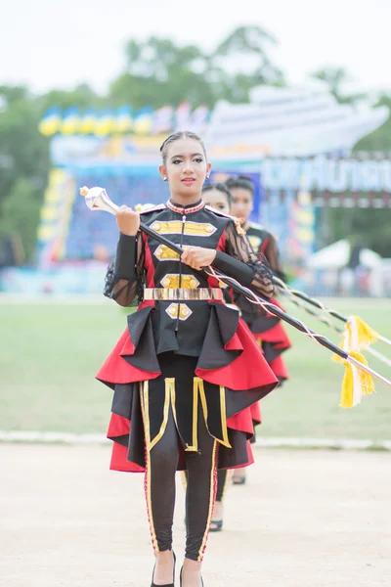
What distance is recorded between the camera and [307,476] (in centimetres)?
668

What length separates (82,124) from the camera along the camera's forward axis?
177 ft

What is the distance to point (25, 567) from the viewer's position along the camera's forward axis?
4.41 m

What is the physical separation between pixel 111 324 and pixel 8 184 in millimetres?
53737

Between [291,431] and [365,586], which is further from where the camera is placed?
[291,431]

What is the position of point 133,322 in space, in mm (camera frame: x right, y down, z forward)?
(-254, 118, 3957)

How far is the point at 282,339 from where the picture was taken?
6656mm

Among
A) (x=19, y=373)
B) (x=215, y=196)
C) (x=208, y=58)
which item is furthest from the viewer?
(x=208, y=58)

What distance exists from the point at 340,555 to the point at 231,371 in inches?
52.2

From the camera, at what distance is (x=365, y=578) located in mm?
4293

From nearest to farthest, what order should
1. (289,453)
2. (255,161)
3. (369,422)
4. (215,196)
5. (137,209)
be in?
(137,209) → (215,196) → (289,453) → (369,422) → (255,161)

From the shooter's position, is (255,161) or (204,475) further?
(255,161)

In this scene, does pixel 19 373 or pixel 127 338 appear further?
pixel 19 373

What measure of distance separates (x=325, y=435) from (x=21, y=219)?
206 ft

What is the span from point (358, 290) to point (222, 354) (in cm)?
3987

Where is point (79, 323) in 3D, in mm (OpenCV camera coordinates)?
(-2955, 761, 24656)

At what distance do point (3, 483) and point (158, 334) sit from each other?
2849 mm

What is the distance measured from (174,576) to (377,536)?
4.68ft

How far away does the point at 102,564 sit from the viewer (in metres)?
4.48

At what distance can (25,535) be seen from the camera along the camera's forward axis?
4996 millimetres

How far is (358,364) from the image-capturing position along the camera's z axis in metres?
4.14

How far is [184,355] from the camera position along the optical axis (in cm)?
394

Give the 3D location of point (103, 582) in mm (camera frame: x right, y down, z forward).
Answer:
(-401, 1255, 4199)
